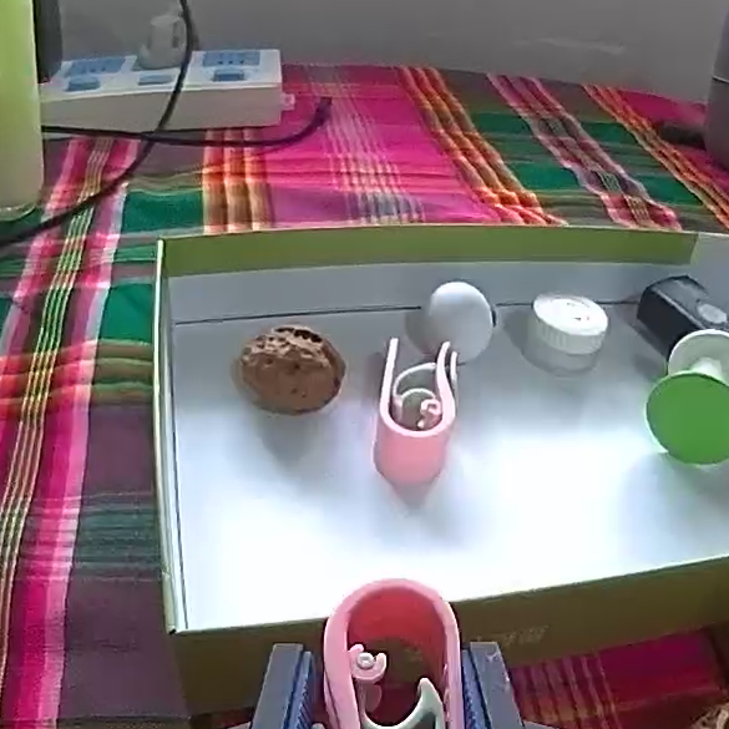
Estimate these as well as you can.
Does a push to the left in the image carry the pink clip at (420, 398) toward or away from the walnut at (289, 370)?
toward
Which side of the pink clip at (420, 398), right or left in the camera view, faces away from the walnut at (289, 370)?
right
